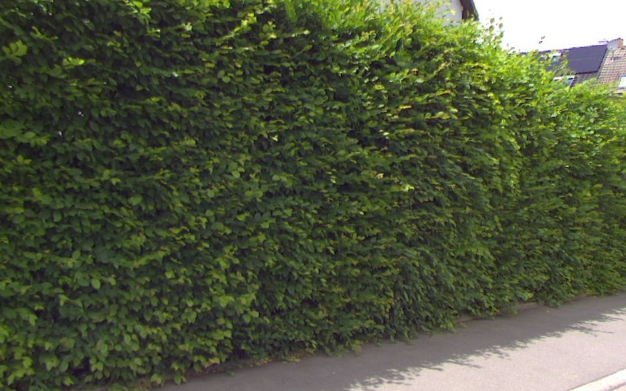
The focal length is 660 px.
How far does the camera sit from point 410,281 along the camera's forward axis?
22.3 ft

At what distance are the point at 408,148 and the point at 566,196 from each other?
3928mm

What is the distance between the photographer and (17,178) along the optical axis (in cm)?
404

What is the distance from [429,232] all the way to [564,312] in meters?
2.88

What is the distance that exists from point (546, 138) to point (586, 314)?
2260 mm

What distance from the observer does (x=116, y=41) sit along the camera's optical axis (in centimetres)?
417

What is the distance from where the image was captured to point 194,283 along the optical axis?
4987 mm

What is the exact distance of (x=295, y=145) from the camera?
5550mm

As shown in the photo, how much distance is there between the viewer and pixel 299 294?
223 inches

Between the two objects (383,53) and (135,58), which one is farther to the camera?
(383,53)

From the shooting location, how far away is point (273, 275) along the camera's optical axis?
5.60 meters

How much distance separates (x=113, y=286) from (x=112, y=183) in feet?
2.26

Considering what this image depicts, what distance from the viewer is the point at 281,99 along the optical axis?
5.34 m

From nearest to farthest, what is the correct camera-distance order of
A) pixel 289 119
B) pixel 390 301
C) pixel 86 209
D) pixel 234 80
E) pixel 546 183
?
pixel 86 209 → pixel 234 80 → pixel 289 119 → pixel 390 301 → pixel 546 183

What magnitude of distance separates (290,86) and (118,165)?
1.61 meters

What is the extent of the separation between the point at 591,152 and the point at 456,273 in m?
3.33

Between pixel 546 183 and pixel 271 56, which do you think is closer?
pixel 271 56

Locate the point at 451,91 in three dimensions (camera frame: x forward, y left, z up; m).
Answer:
(6.55, -1.32, 0.96)

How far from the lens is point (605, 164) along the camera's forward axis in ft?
33.3

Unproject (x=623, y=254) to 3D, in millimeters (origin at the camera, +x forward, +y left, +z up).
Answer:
(11603, -5154, -960)

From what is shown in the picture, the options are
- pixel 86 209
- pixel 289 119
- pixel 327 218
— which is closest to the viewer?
pixel 86 209

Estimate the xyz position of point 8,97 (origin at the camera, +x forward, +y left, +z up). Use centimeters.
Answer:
(392, 186, 58)

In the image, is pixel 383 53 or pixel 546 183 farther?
pixel 546 183
